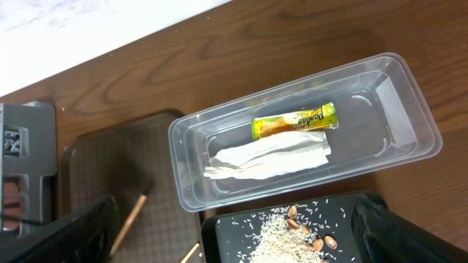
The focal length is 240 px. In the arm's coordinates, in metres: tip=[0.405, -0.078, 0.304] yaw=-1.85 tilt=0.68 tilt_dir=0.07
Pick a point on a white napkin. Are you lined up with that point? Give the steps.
White napkin: at (289, 152)
Going straight down, the gripper lands at: (282, 188)
Offset right in the picture ≈ 0.014 m
Offset up in the picture ≈ 0.055 m
Picture right, in the arm's axes = (cos(yaw), sin(yaw)) = (cos(-1.85), sin(-1.85)) = (-0.276, -0.961)
Picture up, in the arm's axes = (-sin(yaw), cos(yaw)) = (0.961, -0.276)
Move = offset right × picture right + offset up × picture up = 0.014 × (-0.276, -0.961) + 0.055 × (0.961, -0.276) = (0.049, -0.029) m
Goal = tip + move = (0.405, -0.078) + (0.049, -0.029) = (0.454, -0.107) m
Length of the move = √(0.049² + (-0.029)²) = 0.057 m
Lined up (within 0.02 m)? 0.057 ≥ 0.02, so no
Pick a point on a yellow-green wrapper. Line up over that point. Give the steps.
Yellow-green wrapper: at (319, 117)
Going straight down, the gripper lands at: (282, 188)
Offset right in the picture ≈ 0.061 m
Offset up in the picture ≈ 0.108 m
Picture right, in the arm's axes = (cos(yaw), sin(yaw)) = (cos(-1.85), sin(-1.85)) = (-0.276, -0.961)
Picture up, in the arm's axes = (-sin(yaw), cos(yaw)) = (0.961, -0.276)
Move = offset right × picture right + offset up × picture up = 0.061 × (-0.276, -0.961) + 0.108 × (0.961, -0.276) = (0.087, -0.088) m
Goal = tip + move = (0.405, -0.078) + (0.087, -0.088) = (0.492, -0.166) m
Length of the move = √(0.087² + (-0.088)²) = 0.124 m
Lined up already (within 0.02 m)? 0.124 ≥ 0.02, so no
